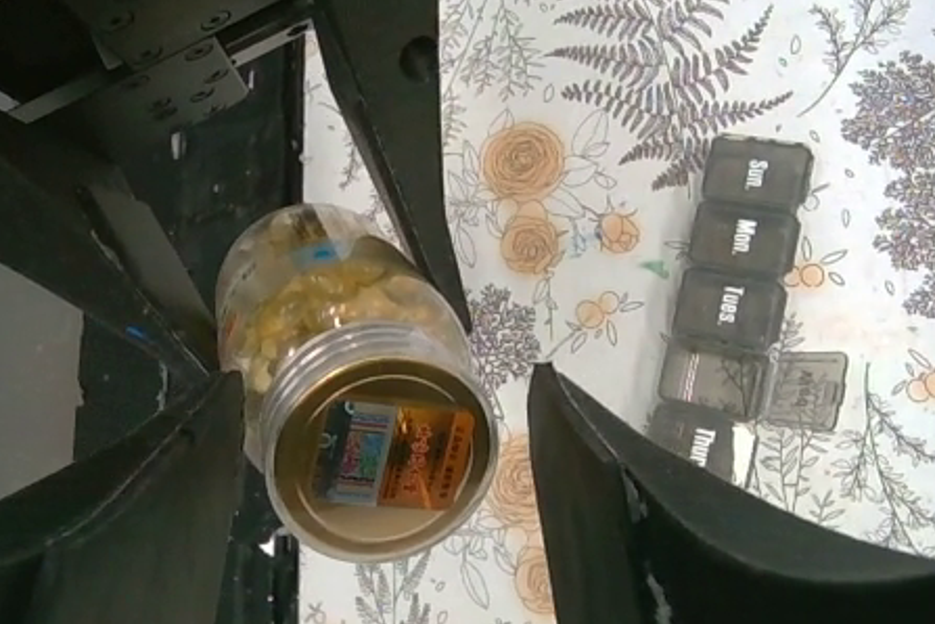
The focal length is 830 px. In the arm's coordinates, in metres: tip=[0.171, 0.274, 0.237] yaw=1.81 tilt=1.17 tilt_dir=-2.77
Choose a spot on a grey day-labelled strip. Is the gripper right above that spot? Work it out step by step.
Grey day-labelled strip: at (745, 298)
Going straight down, the gripper lands at: (386, 391)
Error right in the picture: about 0.082 m
Error up in the picture: about 0.061 m
Picture right, in the arm's axes = (cos(yaw), sin(yaw)) = (cos(1.81), sin(1.81)) = (-0.237, 0.972)
Picture up, in the arm's axes = (-sin(yaw), cos(yaw)) = (-0.972, -0.237)
Move = error right * picture right + error up * picture up = 0.082 * (-0.237, 0.972) + 0.061 * (-0.972, -0.237) = (-0.079, 0.065) m
Target = tip + move = (0.171, 0.274) + (-0.079, 0.065) = (0.092, 0.339) m
Length of the move = sqrt((-0.079)^2 + 0.065^2) = 0.102 m
Lined up (within 0.02 m)? 0.102 >= 0.02, so no
